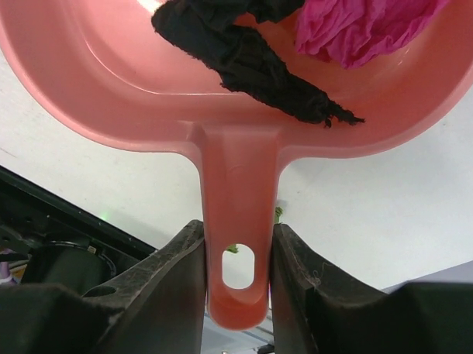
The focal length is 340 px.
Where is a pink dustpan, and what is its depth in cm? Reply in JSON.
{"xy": [120, 85], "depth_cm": 12.3}
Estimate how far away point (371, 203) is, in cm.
24.5
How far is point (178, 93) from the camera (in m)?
0.127
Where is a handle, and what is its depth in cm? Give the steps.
Location: (239, 170)
Opposite edges: (204, 225), (272, 230)
Apparent size = sqrt((272 - 204)^2 + (230 - 225)^2) = 68 px
Actual size: about 2.3 cm
Distance = focal length * actual size / apparent size = 340 * 2.3 / 68 = 11.5 cm
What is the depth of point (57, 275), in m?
0.237
